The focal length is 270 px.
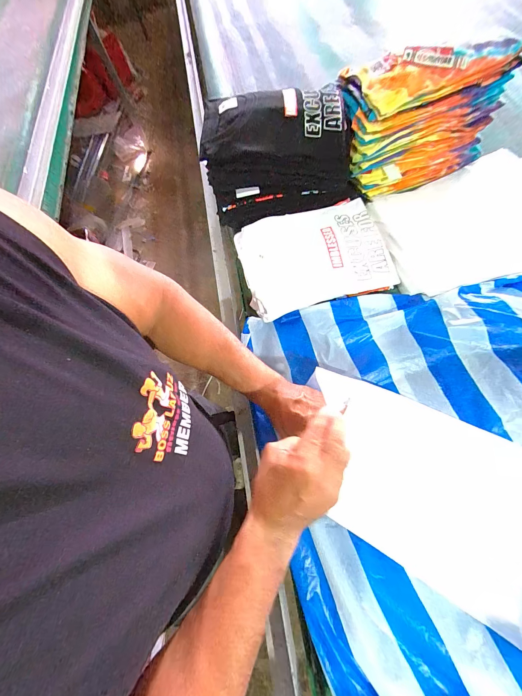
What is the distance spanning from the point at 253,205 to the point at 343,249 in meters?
0.21

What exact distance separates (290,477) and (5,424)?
9.21 inches

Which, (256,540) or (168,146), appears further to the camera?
(168,146)

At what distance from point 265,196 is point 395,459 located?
55.4cm

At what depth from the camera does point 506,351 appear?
0.47 m

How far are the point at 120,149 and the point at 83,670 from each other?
108.64 inches

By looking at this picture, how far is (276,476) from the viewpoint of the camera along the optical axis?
0.950ft

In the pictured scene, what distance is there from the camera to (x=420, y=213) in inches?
26.03

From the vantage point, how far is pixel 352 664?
1.125 ft

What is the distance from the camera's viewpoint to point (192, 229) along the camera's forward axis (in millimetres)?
1843

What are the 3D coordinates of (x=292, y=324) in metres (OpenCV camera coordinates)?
(0.062, -0.046, 0.540)

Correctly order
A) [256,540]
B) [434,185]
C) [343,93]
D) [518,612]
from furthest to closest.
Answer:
[434,185] > [343,93] > [518,612] > [256,540]

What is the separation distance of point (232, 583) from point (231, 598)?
0.01m

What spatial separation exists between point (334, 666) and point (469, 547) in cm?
23.5

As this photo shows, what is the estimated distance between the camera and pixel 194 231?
1.85 meters

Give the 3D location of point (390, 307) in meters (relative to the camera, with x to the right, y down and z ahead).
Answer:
(0.242, -0.076, 0.509)

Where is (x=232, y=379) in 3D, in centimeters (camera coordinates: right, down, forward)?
(-4.3, 4.8, 40.9)

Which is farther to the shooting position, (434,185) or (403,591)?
(434,185)

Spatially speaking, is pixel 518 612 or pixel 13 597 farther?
pixel 518 612

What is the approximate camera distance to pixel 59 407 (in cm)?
16.2

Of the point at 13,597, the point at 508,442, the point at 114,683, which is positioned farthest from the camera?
the point at 508,442

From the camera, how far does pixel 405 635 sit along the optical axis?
1.150 feet

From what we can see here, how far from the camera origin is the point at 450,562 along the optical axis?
364 mm
